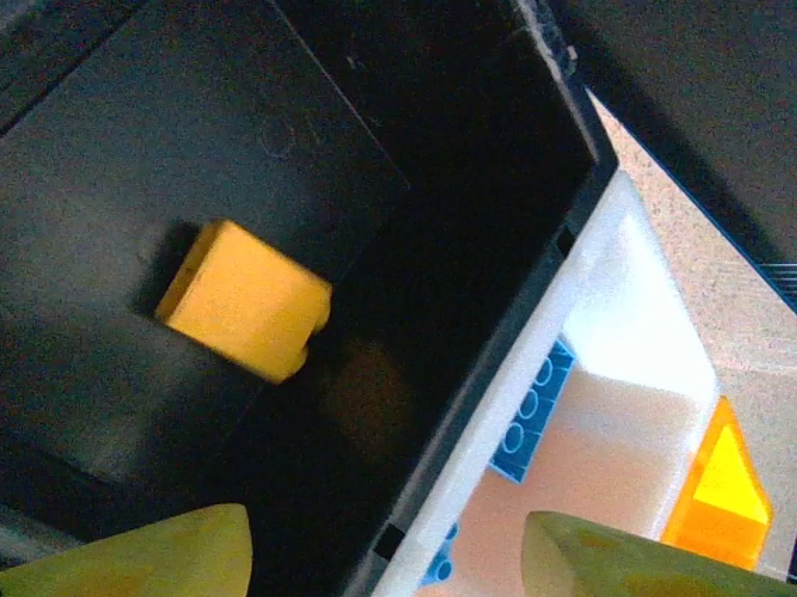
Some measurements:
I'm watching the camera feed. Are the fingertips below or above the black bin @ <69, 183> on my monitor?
below
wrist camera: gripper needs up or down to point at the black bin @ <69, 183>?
up
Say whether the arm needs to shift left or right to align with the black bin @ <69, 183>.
left
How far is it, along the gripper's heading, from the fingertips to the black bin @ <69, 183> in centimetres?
7.5
